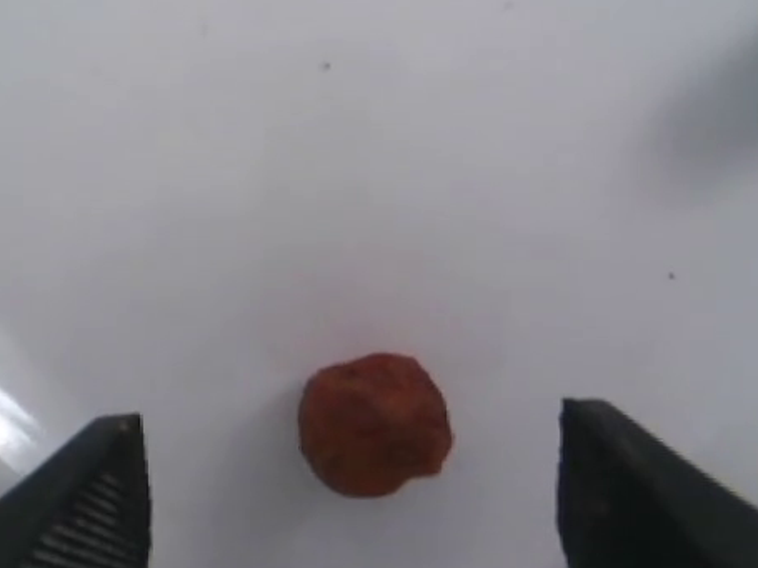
Q: Calculate the end-effector-frame translation, excluding approach, that aligns the gripper with the white tray at (x=360, y=105). Write numbers in words.
A: Right: two millimetres, up: forty-six millimetres.
Q: how far till the fingertips are even with the white tray at (x=360, y=105)
Write numbers in words.
A: Thirty-six millimetres.
